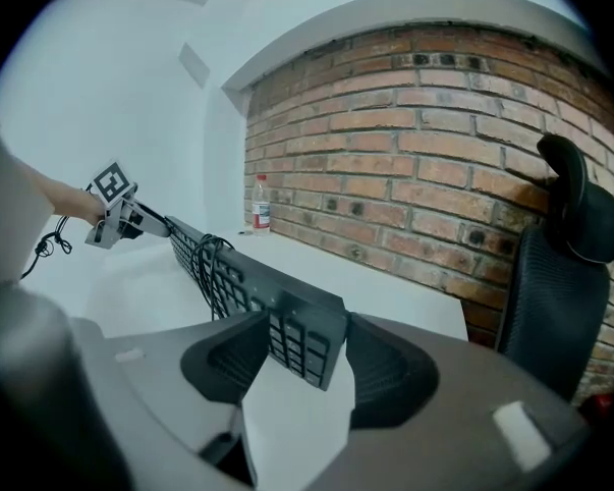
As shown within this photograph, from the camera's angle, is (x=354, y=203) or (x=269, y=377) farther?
(x=354, y=203)

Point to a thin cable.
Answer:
(208, 261)

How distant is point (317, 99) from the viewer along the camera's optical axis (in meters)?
0.368

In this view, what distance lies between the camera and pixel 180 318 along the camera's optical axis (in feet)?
0.621

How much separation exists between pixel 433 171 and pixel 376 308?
1.008 ft

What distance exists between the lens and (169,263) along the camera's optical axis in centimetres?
32.7

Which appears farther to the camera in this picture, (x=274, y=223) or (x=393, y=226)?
(x=274, y=223)

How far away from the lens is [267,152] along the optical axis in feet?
1.813

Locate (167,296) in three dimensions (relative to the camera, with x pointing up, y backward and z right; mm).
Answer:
(-97, -223, -259)

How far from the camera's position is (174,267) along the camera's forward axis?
0.314 m

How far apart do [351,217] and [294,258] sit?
0.632 feet

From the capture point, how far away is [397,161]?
0.975 ft

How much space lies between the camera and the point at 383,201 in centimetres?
34.2

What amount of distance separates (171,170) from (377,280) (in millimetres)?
943

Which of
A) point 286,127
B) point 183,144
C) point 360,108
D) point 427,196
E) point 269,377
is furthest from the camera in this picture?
point 183,144

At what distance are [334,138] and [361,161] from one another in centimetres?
11.1

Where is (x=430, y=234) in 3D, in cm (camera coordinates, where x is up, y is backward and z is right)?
(2.2, -29.1, 27.5)

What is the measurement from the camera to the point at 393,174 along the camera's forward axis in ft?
1.021
